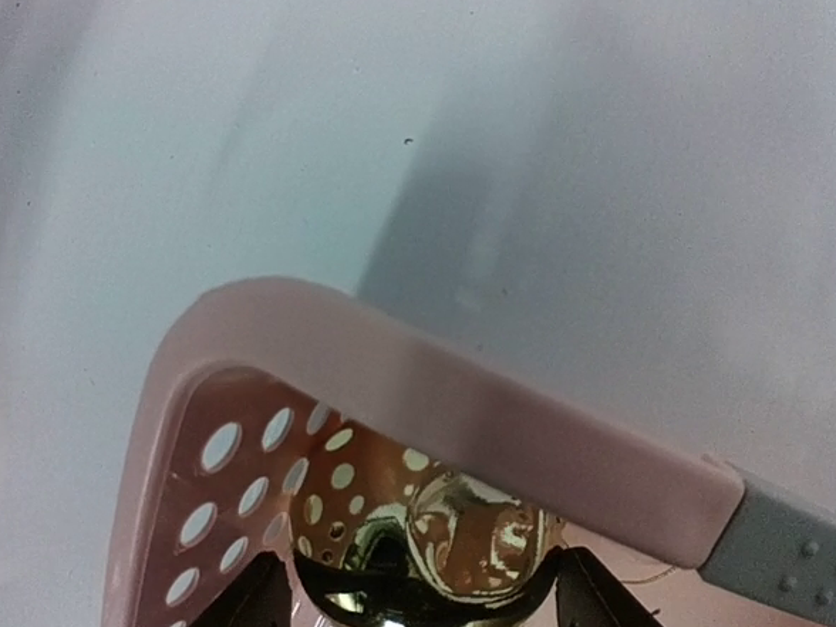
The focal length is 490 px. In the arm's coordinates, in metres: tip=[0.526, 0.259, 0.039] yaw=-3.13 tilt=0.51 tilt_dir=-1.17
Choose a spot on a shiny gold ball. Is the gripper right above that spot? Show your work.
Shiny gold ball: pixel (422, 592)
Spot straight below the gripper: (423, 578)
Gap right in the image ≈ 0.003 m
Gap up in the image ≈ 0.005 m (measured in the arm's xy plane; from this camera angle, the point appears below the landing spot)
Image right, in the arm's axes = (cos(yaw), sin(yaw)) = (cos(-3.13), sin(-3.13)) = (-1.000, -0.012)
Image up, in the arm's axes = (-sin(yaw), cos(yaw)) = (0.012, -1.000)
Move = gap right × image right + gap up × image up = 0.003 × (-1.000, -0.012) + 0.005 × (0.012, -1.000) = (-0.003, -0.005) m
Goal = tip + move = (0.526, 0.259) + (-0.003, -0.005) = (0.523, 0.254) m
Distance to move = √((-0.003)² + (-0.005)²) = 0.006 m
Lined up (within 0.02 m)? 0.006 < 0.02, so yes
